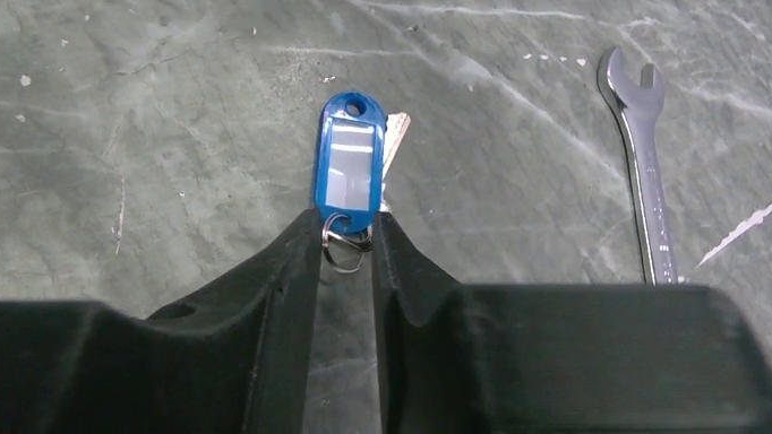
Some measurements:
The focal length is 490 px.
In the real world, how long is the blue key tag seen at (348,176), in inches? Around 1.9 inches
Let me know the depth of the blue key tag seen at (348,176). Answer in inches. Around 6.1 inches
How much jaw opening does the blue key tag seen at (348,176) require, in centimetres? Around 2.1 centimetres
